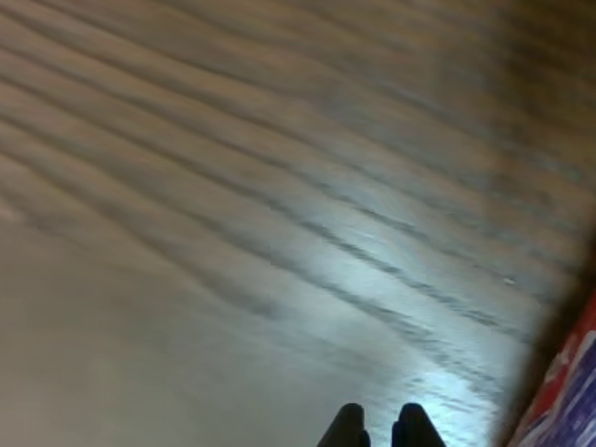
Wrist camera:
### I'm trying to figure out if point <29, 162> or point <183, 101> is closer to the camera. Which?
Point <183, 101>.

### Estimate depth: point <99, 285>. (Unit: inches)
7.7 inches.

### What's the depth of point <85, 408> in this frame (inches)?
8.5 inches.

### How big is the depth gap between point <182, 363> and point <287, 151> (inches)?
1.5 inches.

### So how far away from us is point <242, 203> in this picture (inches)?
6.5 inches.

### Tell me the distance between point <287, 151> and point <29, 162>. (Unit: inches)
3.6 inches.

